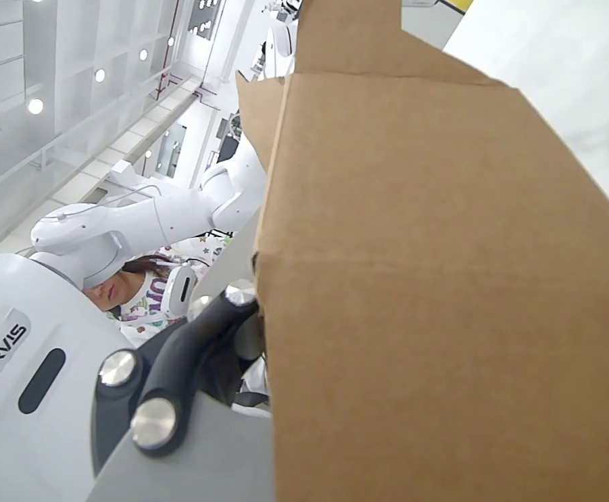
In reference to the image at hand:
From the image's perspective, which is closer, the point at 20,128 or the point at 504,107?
the point at 504,107

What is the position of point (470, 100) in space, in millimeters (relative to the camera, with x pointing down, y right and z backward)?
(-47, 52, -94)

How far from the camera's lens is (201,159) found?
5.79 m

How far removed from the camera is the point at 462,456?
0.160ft

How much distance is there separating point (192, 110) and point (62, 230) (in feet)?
20.40

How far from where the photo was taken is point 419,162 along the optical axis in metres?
0.08

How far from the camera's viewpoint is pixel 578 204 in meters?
0.07

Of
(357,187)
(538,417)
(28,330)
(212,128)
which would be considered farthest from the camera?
(212,128)

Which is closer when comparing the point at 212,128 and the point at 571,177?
the point at 571,177

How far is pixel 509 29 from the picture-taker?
374mm

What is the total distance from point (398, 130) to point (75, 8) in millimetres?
5894

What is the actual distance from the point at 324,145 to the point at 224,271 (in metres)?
0.05

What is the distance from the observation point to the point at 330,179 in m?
0.07

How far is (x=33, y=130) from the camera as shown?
4.17 meters

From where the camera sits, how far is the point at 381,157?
7.7cm

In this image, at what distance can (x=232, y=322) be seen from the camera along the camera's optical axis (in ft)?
0.26

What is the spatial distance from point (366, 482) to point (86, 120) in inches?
253.78

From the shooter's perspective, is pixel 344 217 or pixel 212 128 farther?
pixel 212 128

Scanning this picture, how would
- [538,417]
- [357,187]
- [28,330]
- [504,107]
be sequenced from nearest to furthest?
[538,417] < [357,187] < [504,107] < [28,330]

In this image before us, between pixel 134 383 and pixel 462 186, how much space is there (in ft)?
0.27

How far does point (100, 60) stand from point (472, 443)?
6457 millimetres

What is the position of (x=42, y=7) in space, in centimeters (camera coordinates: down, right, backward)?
(-313.0, -344.6, -343.9)

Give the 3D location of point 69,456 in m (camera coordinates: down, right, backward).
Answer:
(0.219, -0.249, -0.350)
